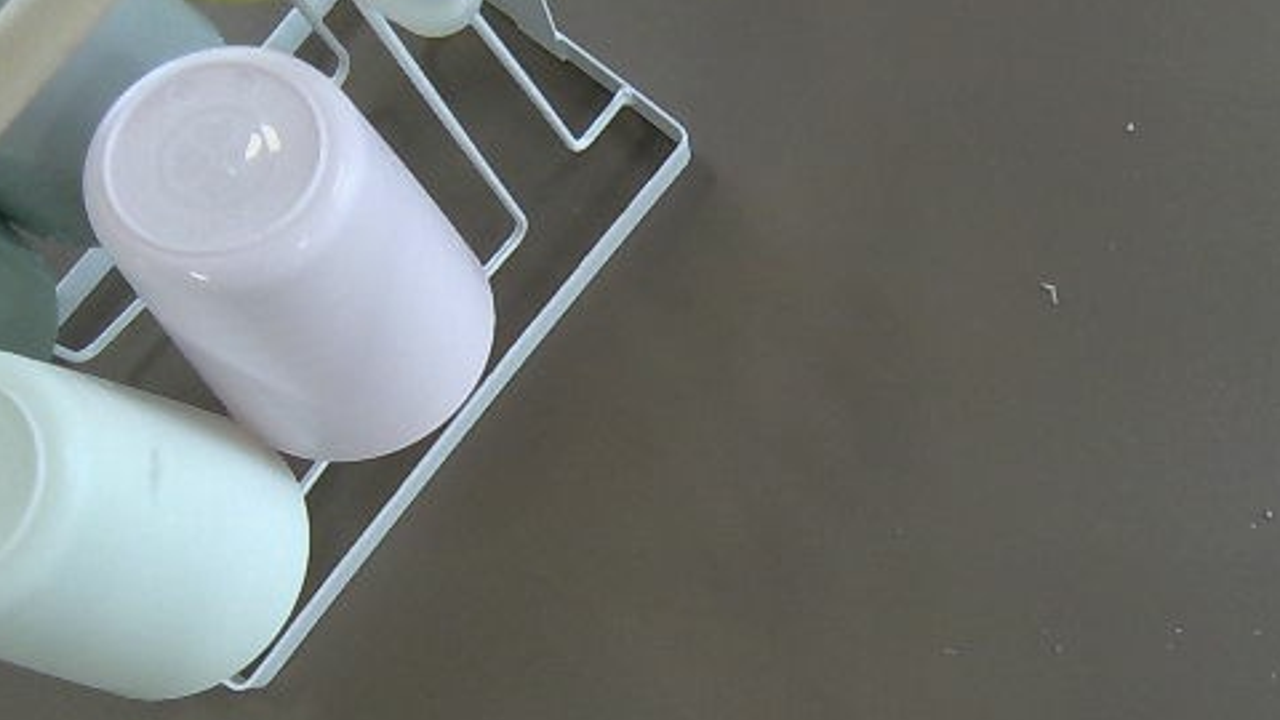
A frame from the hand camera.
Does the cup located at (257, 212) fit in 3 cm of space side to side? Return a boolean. false
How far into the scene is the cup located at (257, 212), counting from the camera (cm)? ~24.7 cm
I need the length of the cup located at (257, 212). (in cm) ~10.0 cm
